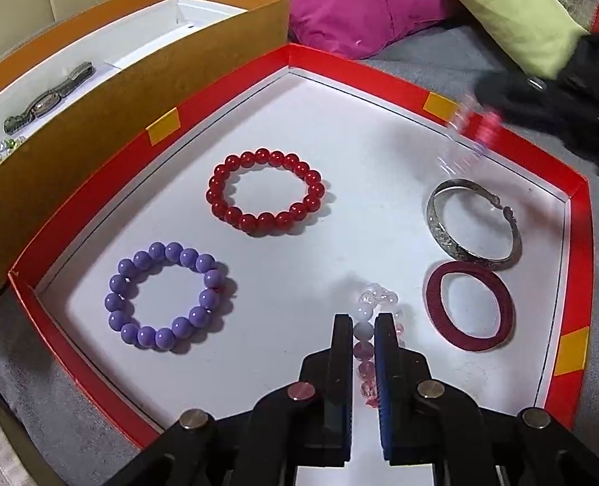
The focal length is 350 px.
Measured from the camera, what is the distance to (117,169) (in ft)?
0.57

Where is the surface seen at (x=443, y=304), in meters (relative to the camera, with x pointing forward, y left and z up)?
(0.157, -0.070, -0.031)

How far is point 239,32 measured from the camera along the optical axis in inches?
9.15

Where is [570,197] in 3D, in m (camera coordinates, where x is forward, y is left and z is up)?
(0.198, -0.203, 0.035)

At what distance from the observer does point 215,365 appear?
14.0cm

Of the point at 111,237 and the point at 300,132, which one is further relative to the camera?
the point at 300,132

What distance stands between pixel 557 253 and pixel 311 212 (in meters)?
0.17

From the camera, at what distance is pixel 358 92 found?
25.2cm

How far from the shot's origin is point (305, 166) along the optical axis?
0.20 m

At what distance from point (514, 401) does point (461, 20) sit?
1.560 feet

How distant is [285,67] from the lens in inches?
10.45

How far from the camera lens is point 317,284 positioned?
0.16 metres

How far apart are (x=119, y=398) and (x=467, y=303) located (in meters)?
0.17

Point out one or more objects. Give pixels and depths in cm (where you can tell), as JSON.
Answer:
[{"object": "red bead bracelet", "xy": [266, 199]}, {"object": "silver bangle", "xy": [470, 224]}, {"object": "dark red ring bangle", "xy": [470, 314]}, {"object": "purple bead bracelet", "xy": [168, 297]}, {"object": "red-rimmed tray", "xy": [576, 244], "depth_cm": 16.9}, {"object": "orange box", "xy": [95, 121], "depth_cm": 17.1}]

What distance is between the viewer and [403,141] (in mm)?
227

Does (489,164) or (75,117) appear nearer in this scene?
(75,117)

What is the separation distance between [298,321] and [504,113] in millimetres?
133
